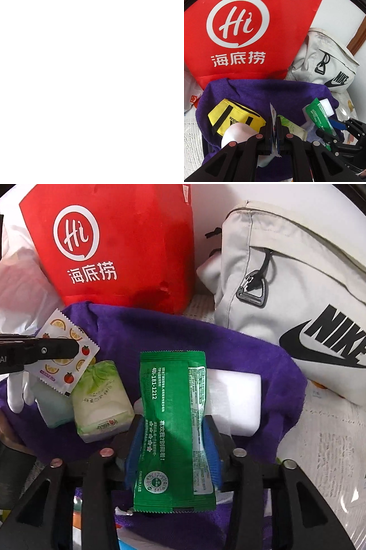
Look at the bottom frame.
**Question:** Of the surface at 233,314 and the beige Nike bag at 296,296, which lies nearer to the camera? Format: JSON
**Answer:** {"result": "beige Nike bag at 296,296"}

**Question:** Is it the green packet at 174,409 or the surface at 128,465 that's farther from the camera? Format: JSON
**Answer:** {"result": "green packet at 174,409"}

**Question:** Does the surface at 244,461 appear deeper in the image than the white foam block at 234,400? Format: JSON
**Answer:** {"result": false}

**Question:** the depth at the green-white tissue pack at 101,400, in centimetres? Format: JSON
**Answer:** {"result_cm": 13.8}

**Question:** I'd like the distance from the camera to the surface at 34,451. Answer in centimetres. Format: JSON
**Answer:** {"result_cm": 11.0}

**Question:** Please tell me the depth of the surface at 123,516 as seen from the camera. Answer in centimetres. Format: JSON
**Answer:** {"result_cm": 8.8}

